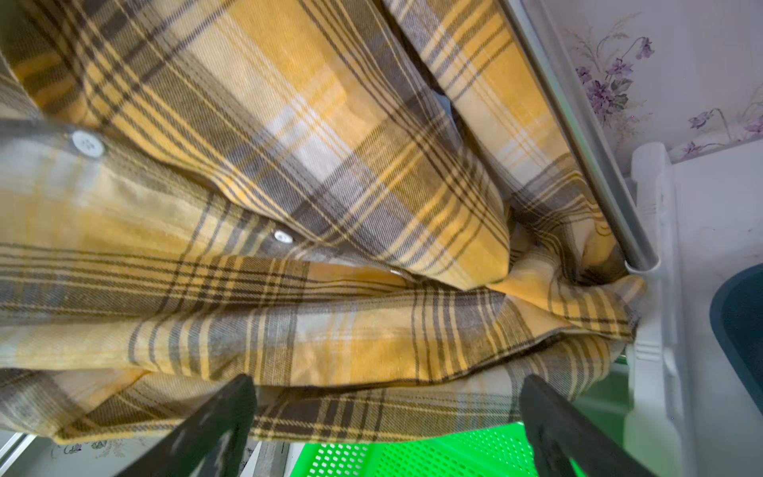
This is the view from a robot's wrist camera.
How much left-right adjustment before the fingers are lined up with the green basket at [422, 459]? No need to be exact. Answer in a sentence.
The side-to-side move that centers the gripper on the green basket at [422, 459] is 5 centimeters to the right.

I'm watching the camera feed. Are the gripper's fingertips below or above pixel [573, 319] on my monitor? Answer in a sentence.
In the image, the gripper's fingertips are below pixel [573, 319].

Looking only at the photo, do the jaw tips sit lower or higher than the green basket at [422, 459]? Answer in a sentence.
The jaw tips are higher in the photo.

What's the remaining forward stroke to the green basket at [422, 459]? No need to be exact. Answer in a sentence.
Only counting the approach direction, the green basket at [422, 459] is forward of the fingertip plane by 12 centimeters.

